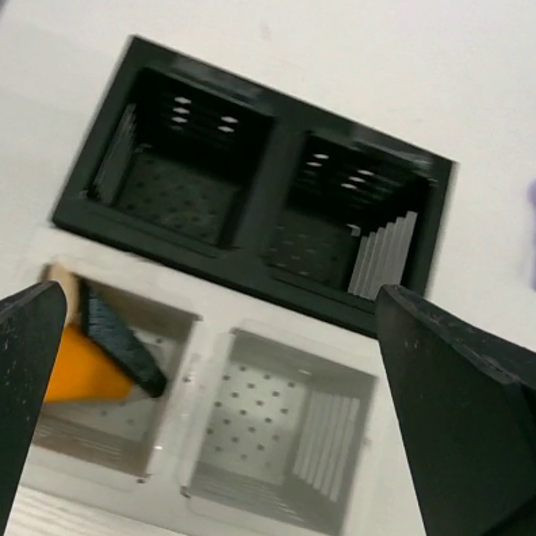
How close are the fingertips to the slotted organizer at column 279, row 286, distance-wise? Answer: 106 mm from the fingertips.
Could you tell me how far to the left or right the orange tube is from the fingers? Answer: Estimate: 71 mm left.
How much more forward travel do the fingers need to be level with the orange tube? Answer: Roughly 25 mm.
